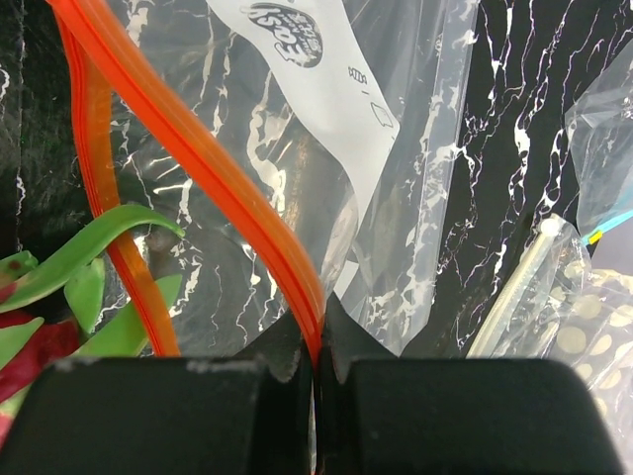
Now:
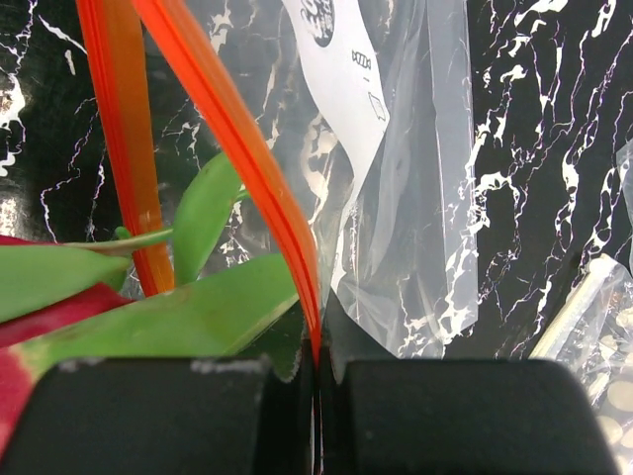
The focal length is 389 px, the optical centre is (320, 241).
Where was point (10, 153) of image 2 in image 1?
out of view
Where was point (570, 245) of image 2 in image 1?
[522, 208]
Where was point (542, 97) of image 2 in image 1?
[494, 62]
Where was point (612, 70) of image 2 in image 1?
[561, 30]
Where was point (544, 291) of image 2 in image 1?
[500, 254]
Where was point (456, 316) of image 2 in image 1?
[418, 288]
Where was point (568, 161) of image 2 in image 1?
[519, 126]
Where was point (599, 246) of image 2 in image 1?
[549, 206]
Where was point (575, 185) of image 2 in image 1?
[526, 149]
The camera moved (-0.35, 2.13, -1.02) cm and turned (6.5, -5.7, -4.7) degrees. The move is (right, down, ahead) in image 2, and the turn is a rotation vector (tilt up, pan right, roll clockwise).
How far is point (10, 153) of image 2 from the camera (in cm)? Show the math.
Match in image 1: out of view, so can't triangulate
Depth ≈ 19.4 cm
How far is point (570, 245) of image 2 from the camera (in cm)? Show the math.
Match in image 1: (522, 208)
Lens distortion: small
With the camera's turn undone = (522, 208) rotated by (-6.5, 5.7, 4.7) degrees = (574, 271)
Parallax in y = 271 − 245 = 26 px
Pixels from centre = 271 − 241 = 30 px
Depth = (focal length × move down − pixels from centre × move ahead) / parallax = (389 × 2.13 − 30 × (-1.02)) / 26 = (828.57 − (-30.6)) / 26 = 859.17 / 26 = 33.0 cm
